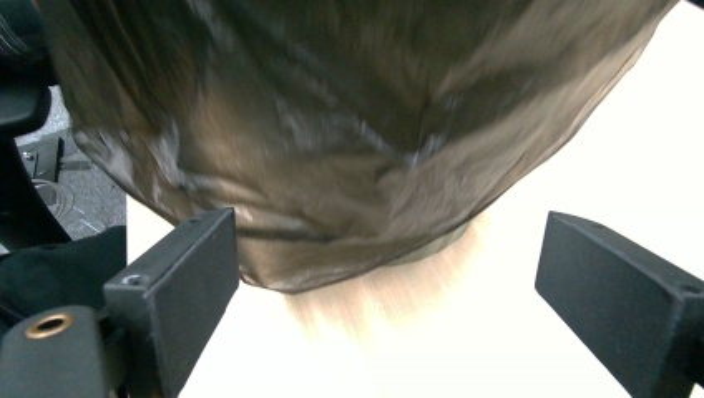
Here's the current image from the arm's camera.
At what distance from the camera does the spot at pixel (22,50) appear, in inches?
13 inches.
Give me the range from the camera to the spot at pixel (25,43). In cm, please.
34 centimetres.
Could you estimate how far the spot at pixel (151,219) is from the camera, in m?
0.25 metres.
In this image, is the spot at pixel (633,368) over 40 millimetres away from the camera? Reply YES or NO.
YES.
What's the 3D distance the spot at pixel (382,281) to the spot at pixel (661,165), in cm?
23 centimetres.
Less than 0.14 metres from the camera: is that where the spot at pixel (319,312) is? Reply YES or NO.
NO.
